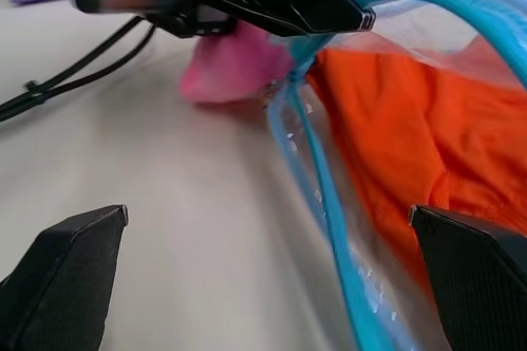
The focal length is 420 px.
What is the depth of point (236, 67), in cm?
21.8
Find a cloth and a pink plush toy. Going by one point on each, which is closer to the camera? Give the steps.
Cloth: pixel (449, 143), depth ≈ 19.5 cm
Pink plush toy: pixel (232, 62), depth ≈ 21.8 cm
Comparison: 19.5 < 21.8
Closer to the camera: cloth
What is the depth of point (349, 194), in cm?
20.2
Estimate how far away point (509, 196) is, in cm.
17.4
